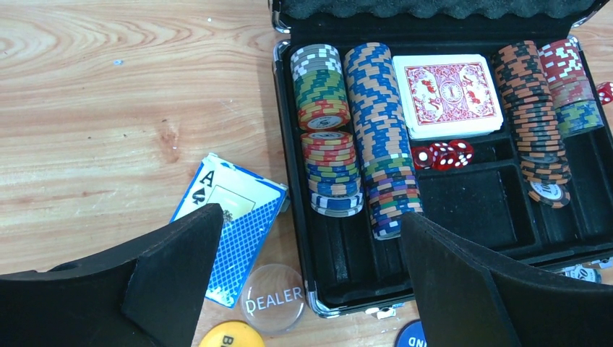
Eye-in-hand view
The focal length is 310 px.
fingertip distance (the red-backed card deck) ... 19.1 centimetres
